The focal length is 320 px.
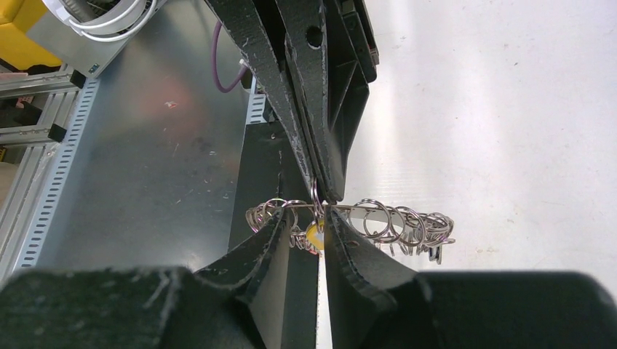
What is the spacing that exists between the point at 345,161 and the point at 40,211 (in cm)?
60.4

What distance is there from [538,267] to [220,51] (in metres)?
0.583

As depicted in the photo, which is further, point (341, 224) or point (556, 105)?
point (556, 105)

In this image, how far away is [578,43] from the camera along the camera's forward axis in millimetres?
432

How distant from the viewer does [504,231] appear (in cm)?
36.5

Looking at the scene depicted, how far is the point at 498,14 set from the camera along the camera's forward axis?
1.567 feet

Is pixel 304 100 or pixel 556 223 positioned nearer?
pixel 304 100

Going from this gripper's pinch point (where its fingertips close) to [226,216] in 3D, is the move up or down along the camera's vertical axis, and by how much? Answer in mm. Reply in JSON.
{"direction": "down", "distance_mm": 39}

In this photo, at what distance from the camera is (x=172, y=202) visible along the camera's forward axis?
0.482m

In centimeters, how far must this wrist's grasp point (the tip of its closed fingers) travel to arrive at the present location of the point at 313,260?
26.7

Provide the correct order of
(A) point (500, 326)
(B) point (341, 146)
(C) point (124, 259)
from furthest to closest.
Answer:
(C) point (124, 259) > (B) point (341, 146) > (A) point (500, 326)

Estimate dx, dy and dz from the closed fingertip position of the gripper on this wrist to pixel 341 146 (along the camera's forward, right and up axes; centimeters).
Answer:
(3.4, 2.0, 3.6)

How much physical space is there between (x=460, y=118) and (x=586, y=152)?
5.79 inches

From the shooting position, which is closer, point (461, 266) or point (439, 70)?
point (461, 266)

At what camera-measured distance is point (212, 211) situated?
18.11 inches

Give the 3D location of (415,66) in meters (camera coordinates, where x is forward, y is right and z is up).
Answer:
(0.475, 0.161, 0.168)

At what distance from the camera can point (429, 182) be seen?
0.405 metres

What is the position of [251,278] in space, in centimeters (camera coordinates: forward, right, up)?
(6.8, -1.3, -2.2)

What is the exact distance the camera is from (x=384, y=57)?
492 mm

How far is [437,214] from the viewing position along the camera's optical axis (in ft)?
1.273

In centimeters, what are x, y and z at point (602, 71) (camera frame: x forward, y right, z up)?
(41.0, 38.6, 13.9)

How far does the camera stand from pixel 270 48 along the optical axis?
5.87 inches

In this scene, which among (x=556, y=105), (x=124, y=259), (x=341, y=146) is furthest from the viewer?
(x=124, y=259)

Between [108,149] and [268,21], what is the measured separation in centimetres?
52.7

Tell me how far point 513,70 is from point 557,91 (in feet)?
0.202

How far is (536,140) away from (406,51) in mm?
223

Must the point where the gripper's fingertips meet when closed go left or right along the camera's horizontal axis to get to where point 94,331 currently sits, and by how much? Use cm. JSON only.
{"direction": "left", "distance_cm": 1.9}
